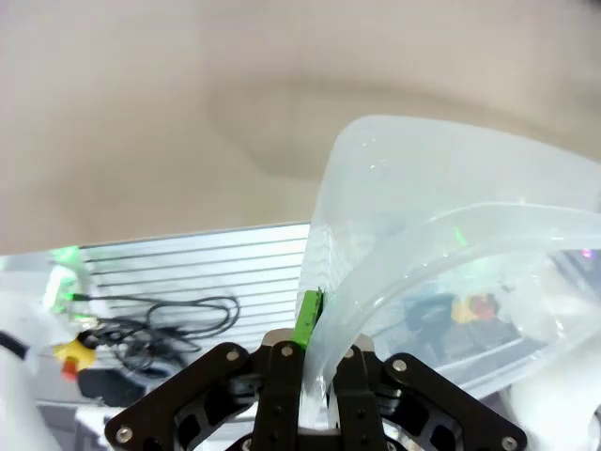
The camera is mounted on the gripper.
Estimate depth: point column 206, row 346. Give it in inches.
Roughly 26.5 in.
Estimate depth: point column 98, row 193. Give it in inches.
Roughly 10.8 in.
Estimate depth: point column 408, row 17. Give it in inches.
Roughly 8.8 in.
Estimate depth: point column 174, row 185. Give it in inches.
Roughly 11.3 in.
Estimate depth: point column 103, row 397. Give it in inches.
Roughly 26.4 in.
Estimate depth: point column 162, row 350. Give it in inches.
Roughly 24.8 in.
